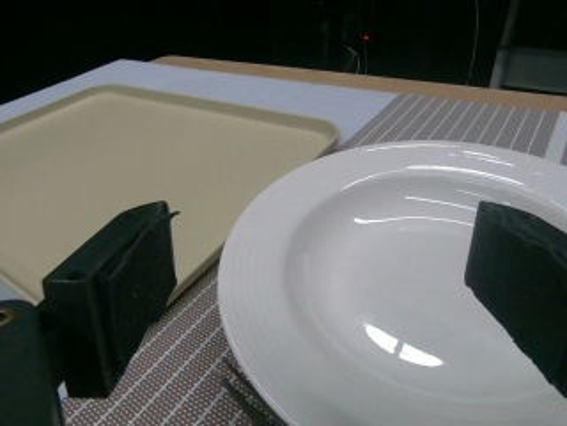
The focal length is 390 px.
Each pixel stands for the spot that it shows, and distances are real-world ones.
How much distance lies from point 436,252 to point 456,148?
7.8 centimetres

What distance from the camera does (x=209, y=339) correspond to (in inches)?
7.76

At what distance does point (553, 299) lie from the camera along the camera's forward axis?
0.238 ft

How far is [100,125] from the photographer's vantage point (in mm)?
429

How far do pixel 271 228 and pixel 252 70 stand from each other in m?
0.405

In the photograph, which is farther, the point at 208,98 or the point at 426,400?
the point at 208,98

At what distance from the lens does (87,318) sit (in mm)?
66

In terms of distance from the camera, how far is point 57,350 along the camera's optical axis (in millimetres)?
66

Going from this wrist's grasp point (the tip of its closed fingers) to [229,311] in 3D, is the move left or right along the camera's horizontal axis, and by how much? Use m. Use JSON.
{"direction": "left", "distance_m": 0.034}

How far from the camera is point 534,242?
0.255 feet

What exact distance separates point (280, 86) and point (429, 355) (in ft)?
1.258

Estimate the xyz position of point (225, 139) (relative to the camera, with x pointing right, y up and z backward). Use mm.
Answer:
(-55, 71, -371)

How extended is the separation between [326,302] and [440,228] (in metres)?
0.090

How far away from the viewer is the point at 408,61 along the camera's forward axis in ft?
4.987

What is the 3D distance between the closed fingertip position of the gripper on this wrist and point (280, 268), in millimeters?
83

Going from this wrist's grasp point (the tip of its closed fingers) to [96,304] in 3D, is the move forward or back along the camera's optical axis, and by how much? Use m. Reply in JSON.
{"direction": "back", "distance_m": 0.045}

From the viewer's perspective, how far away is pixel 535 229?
0.082 m

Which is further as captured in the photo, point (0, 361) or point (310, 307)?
point (310, 307)

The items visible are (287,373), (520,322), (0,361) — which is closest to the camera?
(0,361)

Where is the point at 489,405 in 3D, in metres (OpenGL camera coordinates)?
(0.077, -0.072, -0.141)

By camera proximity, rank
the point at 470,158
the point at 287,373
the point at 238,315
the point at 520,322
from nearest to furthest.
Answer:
the point at 520,322 < the point at 287,373 < the point at 238,315 < the point at 470,158

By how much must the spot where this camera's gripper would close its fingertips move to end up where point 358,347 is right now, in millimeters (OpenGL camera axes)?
(24, -52, -61)

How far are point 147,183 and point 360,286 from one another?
0.669 ft

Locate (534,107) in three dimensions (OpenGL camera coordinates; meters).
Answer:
(0.260, 0.109, -0.392)

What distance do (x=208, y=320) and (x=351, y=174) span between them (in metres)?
0.125

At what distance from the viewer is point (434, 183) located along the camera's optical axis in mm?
243
